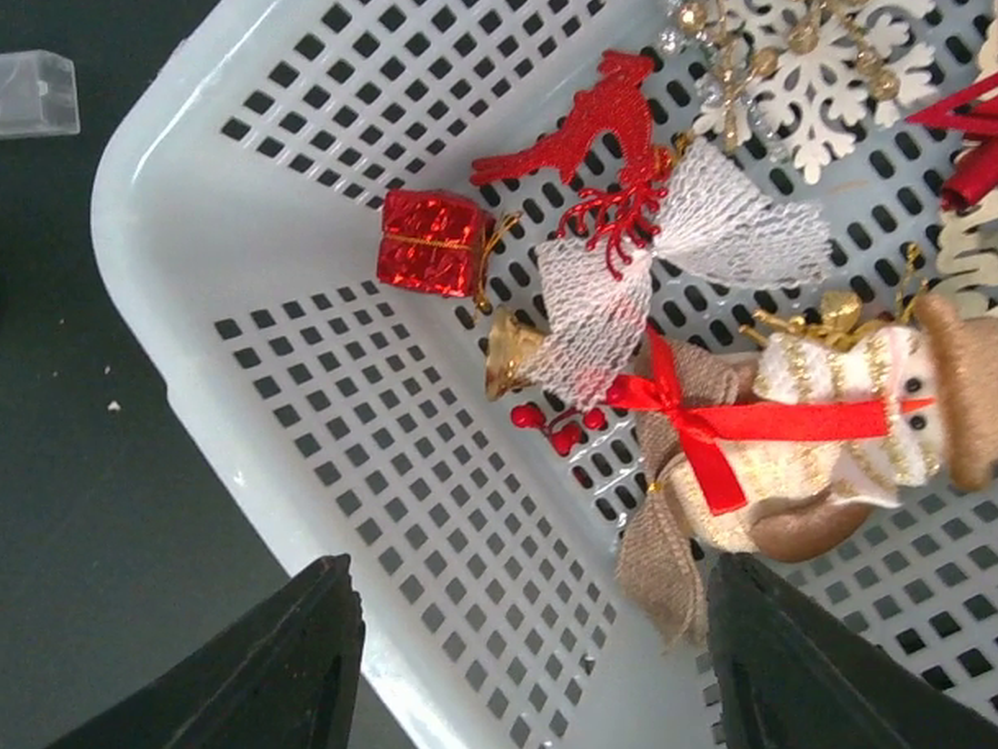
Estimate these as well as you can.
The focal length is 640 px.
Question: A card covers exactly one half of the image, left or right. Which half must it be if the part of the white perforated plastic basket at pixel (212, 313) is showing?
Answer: right

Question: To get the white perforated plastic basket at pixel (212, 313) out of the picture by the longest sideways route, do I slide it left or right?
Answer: right

